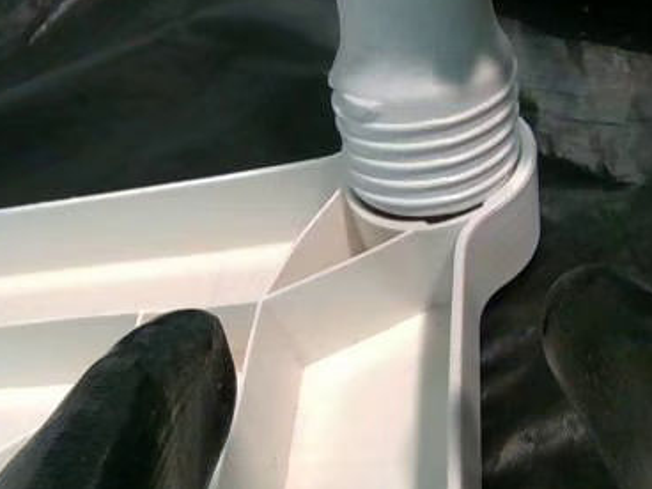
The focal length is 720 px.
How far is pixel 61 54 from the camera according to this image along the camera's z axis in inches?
13.54

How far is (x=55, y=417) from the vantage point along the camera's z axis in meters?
0.07

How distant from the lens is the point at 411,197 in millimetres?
182

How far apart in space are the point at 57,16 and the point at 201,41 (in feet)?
0.33

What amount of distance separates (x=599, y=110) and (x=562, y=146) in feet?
0.06

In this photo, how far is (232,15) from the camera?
32.6cm

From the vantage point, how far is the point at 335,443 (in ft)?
0.56

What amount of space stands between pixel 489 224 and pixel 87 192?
165mm

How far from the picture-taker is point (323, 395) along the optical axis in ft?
0.60

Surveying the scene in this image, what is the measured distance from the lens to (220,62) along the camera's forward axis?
30.5 cm

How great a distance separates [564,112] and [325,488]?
0.484ft

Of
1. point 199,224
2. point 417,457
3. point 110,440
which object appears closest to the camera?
point 110,440

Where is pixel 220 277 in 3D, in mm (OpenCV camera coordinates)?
(-34, 11, 237)

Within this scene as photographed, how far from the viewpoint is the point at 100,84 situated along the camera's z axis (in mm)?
317

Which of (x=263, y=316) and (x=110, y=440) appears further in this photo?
(x=263, y=316)

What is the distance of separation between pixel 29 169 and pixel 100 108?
0.04 metres

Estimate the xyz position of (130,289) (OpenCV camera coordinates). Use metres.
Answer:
(-0.067, 0.015, 0.247)

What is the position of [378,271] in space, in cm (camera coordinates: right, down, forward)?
(1.3, 0.7, 18.1)

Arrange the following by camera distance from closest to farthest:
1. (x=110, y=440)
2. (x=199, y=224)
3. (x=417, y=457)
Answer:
(x=110, y=440)
(x=417, y=457)
(x=199, y=224)

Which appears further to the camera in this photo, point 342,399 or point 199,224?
point 199,224

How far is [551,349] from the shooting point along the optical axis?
104 millimetres

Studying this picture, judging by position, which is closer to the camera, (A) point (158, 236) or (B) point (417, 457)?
(B) point (417, 457)

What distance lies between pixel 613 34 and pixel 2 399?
0.24 m
